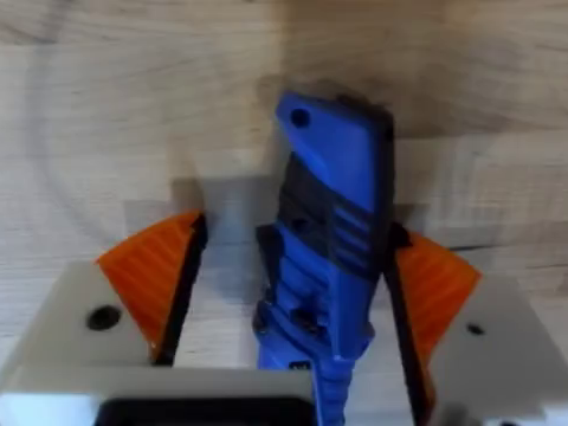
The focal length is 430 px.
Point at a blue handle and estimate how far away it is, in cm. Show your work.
Position in the image: (322, 243)
Edge pixels: (262, 250), (381, 268)
Apparent size = sqrt((381 - 262)^2 + (268 - 250)^2) = 120 px
Real size ≈ 5.3 cm
Distance = focal length * real size / apparent size = 430 * 5.3 / 120 = 19.0 cm
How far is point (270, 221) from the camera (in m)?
0.197
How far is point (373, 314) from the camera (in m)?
0.224
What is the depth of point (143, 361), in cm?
12.5
